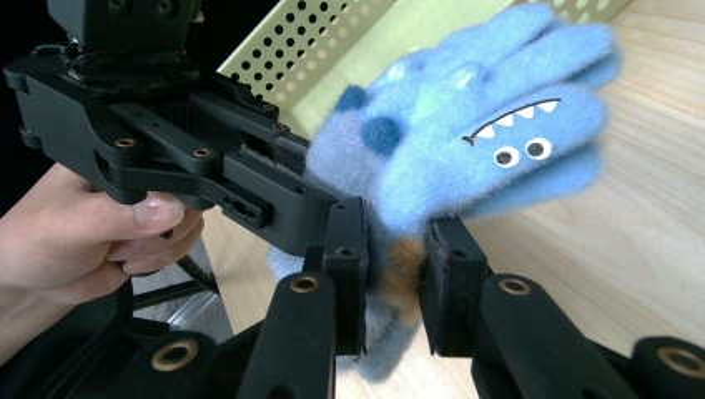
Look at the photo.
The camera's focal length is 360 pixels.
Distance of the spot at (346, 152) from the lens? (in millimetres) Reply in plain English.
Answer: The distance between the lens and the spot at (346, 152) is 101 mm.
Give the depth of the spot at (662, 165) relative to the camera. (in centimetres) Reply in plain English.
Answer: Relative to the camera, the spot at (662, 165) sits at a depth of 18.6 cm.
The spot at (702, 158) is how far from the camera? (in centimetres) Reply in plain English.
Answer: From the lens, the spot at (702, 158) is about 17.8 cm away.
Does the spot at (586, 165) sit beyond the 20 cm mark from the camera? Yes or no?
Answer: no
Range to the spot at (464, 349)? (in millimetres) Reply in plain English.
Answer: Measured from the camera, the spot at (464, 349) is 75 mm away.
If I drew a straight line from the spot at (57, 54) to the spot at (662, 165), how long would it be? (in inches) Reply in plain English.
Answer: The Euclidean distance from the spot at (57, 54) to the spot at (662, 165) measures 11.3 in.
